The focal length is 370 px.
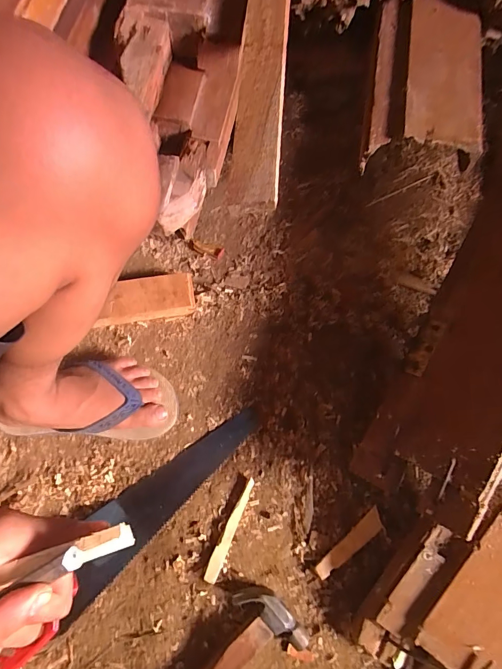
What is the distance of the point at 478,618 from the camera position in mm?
395

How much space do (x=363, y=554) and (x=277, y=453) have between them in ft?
0.54

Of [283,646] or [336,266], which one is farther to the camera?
[336,266]

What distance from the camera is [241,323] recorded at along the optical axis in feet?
1.92

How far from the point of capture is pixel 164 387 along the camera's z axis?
51.6 cm

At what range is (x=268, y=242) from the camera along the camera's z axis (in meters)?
0.64

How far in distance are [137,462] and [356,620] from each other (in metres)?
0.33

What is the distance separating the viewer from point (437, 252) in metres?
0.65

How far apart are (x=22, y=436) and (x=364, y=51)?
810 mm

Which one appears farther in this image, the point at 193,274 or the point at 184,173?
the point at 193,274

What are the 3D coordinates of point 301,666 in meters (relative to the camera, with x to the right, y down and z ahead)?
(0.060, 0.398, 0.434)

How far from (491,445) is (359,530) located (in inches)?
7.95

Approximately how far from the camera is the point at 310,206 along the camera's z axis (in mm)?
681

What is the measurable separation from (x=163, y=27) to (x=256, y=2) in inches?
4.14

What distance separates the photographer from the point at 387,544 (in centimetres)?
48.1

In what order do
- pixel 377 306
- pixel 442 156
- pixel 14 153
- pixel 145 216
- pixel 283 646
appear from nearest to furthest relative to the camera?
pixel 14 153, pixel 145 216, pixel 283 646, pixel 377 306, pixel 442 156

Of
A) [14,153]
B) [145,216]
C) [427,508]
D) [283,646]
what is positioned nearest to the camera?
[14,153]

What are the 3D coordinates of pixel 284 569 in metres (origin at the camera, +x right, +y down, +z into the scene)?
(0.042, 0.299, 0.465)

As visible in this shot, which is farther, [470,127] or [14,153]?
[470,127]

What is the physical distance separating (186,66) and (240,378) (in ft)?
1.34

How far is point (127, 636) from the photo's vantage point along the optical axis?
0.44 metres

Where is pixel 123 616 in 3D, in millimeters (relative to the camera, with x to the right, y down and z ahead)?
(-159, 352, 446)

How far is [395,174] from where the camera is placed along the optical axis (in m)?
0.71
